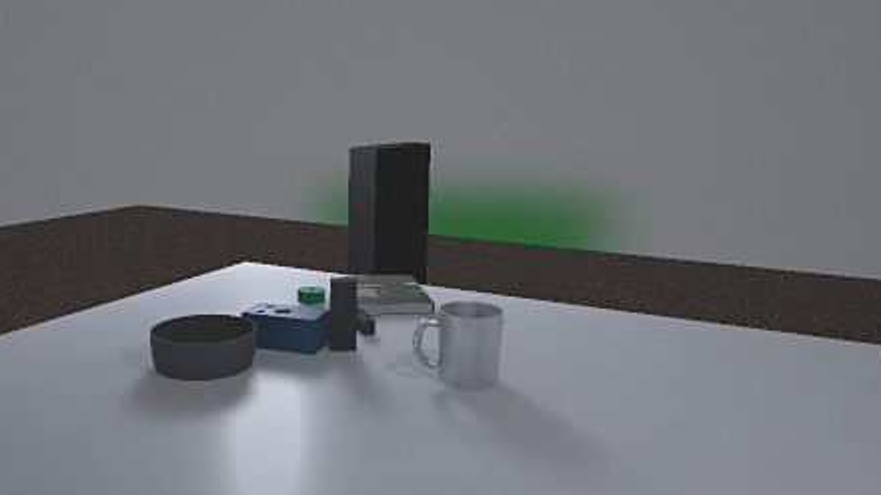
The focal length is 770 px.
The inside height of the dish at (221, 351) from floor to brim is 40 mm.
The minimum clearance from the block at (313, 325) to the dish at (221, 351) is 15 mm.
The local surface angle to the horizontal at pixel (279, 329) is 90 deg.
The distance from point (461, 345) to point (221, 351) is 277 mm.
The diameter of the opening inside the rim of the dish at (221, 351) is 121 mm.
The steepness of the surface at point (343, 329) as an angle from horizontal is 90 deg.
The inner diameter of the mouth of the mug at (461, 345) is 73 mm.
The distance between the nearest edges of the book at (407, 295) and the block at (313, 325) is 136 mm.
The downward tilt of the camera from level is 11 deg.
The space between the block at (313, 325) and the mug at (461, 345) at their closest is 149 mm.
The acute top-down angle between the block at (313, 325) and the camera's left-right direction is 13 deg.
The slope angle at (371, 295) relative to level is 2 deg.
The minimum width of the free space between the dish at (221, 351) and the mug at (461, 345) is 195 mm.
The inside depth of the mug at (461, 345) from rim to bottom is 82 mm.
